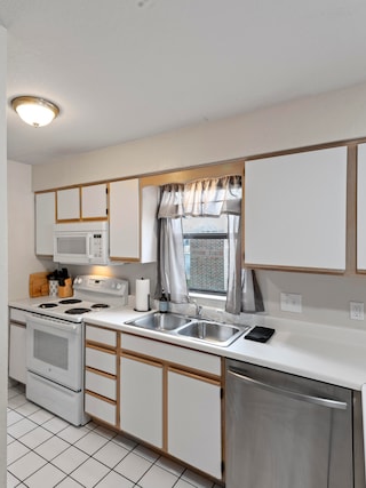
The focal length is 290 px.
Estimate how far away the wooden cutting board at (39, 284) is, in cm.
339.7
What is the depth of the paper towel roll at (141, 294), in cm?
267.2
